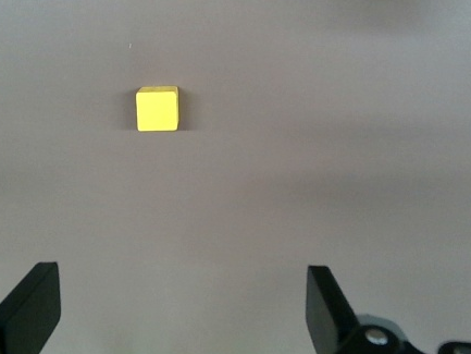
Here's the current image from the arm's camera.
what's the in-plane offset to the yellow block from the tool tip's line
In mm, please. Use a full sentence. The end effector points straight at the yellow block after shifting 56 millimetres to the left and 43 millimetres up.
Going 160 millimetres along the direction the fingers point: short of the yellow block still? Yes.
